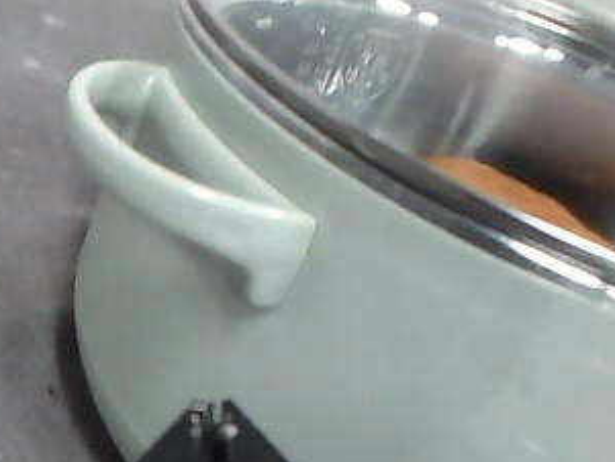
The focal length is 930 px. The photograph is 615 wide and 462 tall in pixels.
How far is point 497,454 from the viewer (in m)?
0.218

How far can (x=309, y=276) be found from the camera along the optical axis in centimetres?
22.1

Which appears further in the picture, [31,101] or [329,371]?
[31,101]

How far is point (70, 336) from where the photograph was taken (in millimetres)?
331

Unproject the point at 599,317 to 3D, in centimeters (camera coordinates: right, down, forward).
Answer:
(6.1, 1.8, 20.3)

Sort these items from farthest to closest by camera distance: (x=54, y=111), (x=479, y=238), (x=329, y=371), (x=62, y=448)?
(x=54, y=111) > (x=62, y=448) > (x=329, y=371) > (x=479, y=238)

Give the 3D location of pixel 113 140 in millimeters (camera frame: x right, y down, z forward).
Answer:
(-46, -22, 215)

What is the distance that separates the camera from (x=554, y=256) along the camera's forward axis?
20.2 cm

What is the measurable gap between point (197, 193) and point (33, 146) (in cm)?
24.7

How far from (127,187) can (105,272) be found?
72 millimetres

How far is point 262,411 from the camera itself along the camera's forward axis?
0.237 m

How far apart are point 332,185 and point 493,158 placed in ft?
0.535

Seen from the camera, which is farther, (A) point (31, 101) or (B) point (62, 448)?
(A) point (31, 101)

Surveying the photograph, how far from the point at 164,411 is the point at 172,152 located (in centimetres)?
7.3

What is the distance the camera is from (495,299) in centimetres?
20.6

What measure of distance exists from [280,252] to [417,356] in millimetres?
39

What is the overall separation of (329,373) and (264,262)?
0.032 metres

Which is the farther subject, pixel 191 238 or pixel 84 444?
pixel 84 444

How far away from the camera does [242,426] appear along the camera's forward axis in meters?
0.118

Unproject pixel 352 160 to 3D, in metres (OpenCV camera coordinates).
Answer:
(0.010, -0.016, 0.213)

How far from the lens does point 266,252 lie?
0.217 m

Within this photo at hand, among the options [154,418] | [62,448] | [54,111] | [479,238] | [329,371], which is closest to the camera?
[479,238]

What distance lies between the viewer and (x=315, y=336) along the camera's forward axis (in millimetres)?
225
